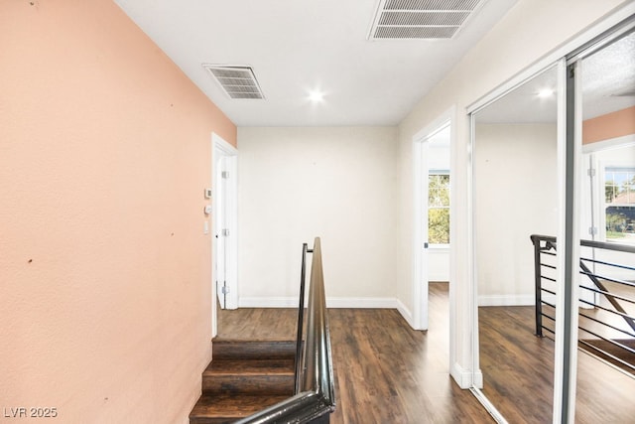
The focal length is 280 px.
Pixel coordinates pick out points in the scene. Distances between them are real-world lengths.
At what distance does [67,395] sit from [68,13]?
5.37 ft

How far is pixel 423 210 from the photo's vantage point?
11.1 ft

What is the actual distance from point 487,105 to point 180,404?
10.5 feet

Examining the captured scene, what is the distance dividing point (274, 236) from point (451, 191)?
2506mm

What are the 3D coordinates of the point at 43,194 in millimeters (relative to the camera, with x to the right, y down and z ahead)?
(-1065, -69, 1092)

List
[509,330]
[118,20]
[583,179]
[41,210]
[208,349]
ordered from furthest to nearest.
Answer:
1. [208,349]
2. [509,330]
3. [118,20]
4. [583,179]
5. [41,210]

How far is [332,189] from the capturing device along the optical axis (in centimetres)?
407

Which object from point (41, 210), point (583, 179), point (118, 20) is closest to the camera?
point (41, 210)

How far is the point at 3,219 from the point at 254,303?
3334mm

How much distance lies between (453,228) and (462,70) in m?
1.25

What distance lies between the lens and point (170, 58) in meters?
2.09

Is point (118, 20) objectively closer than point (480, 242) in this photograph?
Yes

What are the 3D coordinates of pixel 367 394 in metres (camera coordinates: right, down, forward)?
(0.40, 1.45, 2.23)

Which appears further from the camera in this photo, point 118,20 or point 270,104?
point 270,104

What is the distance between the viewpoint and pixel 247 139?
13.3 feet

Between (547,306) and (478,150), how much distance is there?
1.13 meters

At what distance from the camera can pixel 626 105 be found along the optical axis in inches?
42.3

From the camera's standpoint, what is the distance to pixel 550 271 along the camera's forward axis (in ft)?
4.97

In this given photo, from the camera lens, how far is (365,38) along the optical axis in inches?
73.4

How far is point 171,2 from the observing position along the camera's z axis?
5.03 feet

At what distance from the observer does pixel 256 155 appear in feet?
13.3

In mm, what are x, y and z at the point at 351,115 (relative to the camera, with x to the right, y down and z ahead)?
(430, -1209, 3533)

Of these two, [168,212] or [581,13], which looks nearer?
[581,13]
